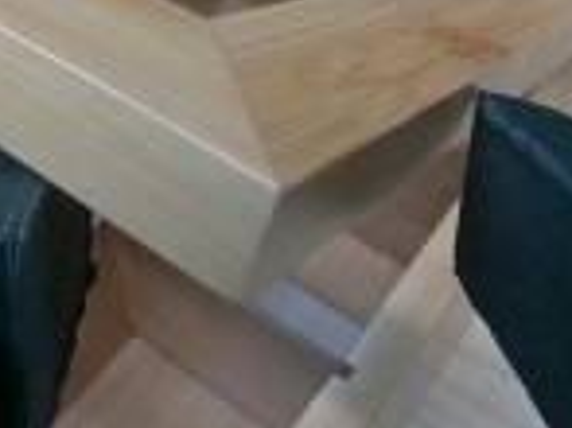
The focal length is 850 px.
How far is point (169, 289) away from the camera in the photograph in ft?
0.739

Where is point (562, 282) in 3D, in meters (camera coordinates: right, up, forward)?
(0.025, -0.006, 0.083)

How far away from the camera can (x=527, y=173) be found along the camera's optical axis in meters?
0.088

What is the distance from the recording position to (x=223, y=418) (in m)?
0.252

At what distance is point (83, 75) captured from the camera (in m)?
0.081

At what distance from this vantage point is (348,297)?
27.1 centimetres

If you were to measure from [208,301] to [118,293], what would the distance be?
48 millimetres

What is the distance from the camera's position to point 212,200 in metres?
0.080

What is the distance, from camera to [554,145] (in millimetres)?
88

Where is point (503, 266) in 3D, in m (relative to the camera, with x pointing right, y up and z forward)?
(0.023, -0.005, 0.094)

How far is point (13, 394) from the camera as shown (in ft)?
0.239

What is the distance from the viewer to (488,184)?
96 millimetres

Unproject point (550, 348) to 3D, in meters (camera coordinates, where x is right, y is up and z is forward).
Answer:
(0.025, -0.013, 0.086)
